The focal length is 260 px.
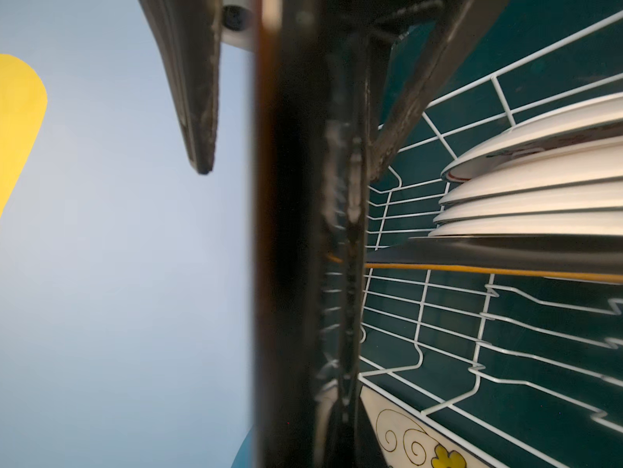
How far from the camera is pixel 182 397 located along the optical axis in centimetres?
39.2

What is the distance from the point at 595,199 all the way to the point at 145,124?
1.488 feet

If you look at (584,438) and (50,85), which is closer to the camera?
(584,438)

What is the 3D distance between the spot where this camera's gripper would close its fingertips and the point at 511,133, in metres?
0.190

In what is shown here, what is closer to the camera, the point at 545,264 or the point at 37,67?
the point at 545,264

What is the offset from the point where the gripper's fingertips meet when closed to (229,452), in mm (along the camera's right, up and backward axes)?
(-140, -287, -333)

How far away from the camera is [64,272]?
1.062ft

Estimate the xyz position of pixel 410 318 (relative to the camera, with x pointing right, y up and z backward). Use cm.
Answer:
(14.2, -11.5, -36.4)

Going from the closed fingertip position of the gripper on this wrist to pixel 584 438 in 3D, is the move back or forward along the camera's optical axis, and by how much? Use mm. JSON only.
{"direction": "forward", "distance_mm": 113}

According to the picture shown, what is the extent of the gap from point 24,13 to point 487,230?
50.3cm

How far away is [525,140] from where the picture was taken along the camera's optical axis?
0.154 m

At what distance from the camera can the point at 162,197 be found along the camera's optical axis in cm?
38.0

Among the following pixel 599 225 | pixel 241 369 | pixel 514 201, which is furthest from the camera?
pixel 241 369

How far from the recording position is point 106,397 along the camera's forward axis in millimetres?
343

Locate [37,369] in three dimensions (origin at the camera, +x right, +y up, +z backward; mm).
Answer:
(-318, -148, -310)

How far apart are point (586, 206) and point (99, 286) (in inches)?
18.18

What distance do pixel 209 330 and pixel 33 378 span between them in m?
0.193

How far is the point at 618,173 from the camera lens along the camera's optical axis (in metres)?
0.115

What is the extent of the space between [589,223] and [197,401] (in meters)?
0.487

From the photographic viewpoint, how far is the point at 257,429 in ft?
0.217

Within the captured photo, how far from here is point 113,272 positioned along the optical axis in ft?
1.145

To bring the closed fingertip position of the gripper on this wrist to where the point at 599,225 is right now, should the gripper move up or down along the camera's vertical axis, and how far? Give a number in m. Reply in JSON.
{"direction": "up", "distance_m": 0.059}

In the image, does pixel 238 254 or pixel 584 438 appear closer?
pixel 584 438

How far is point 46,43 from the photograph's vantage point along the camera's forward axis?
12.68 inches

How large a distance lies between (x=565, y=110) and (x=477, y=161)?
2.02 inches

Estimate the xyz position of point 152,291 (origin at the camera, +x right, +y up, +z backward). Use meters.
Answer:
(-0.221, -0.076, -0.372)

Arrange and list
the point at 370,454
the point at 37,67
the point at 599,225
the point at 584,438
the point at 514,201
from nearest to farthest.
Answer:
the point at 370,454 < the point at 599,225 < the point at 514,201 < the point at 584,438 < the point at 37,67
